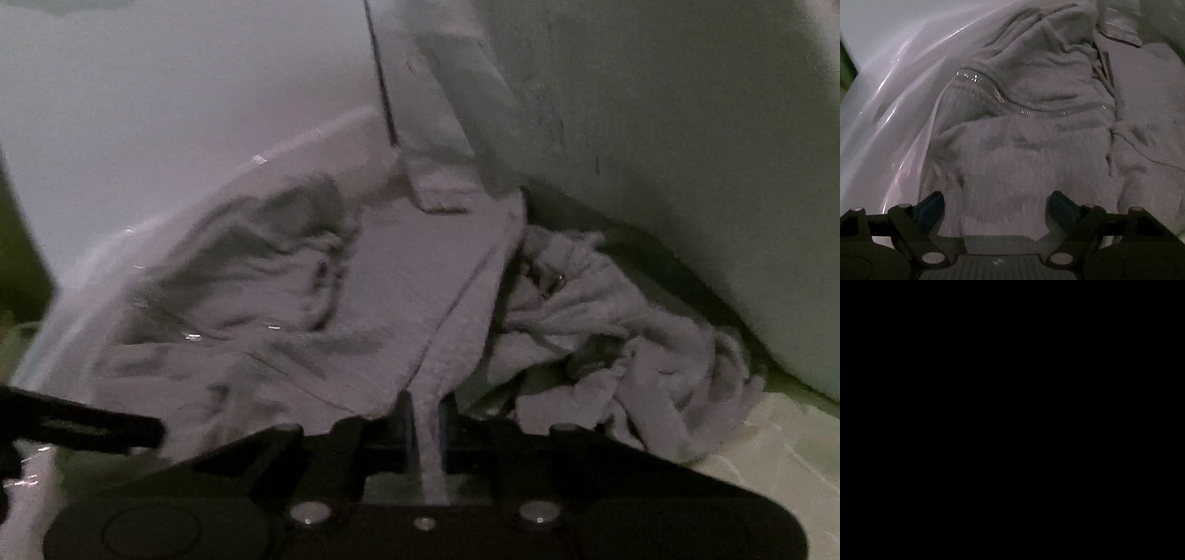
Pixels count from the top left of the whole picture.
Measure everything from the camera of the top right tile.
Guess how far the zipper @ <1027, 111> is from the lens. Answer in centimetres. From where the picture was taken, the zipper @ <1027, 111> is about 20.7 cm away.
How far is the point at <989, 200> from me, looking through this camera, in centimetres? Measured from the camera, the point at <989, 200> is 15.2 cm away.
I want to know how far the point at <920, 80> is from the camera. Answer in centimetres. From the viewpoint of this photo, the point at <920, 80> is 16.9 cm away.
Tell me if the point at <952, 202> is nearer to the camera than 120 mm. Nope.
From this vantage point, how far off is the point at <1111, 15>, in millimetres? The point at <1111, 15> has a depth from the camera of 273 mm.
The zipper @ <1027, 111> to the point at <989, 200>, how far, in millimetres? Going straight from the zipper @ <1027, 111> to the point at <989, 200> covers 95 mm.
